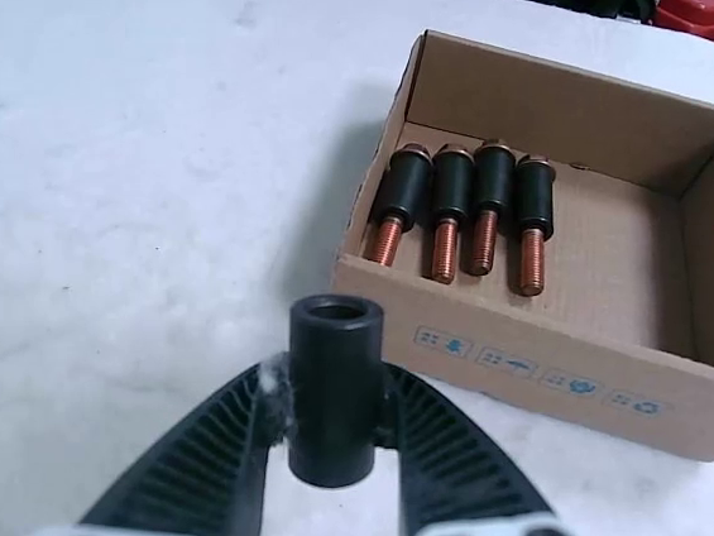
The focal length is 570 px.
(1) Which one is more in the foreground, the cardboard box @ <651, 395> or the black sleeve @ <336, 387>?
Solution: black sleeve
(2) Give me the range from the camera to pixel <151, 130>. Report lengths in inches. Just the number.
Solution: 10.6
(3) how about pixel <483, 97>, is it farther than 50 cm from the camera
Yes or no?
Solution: no
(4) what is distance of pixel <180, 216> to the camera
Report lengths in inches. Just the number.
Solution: 9.5
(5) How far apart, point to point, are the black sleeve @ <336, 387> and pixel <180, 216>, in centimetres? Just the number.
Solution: 15.0
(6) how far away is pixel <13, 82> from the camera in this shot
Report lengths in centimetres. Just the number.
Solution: 28.2
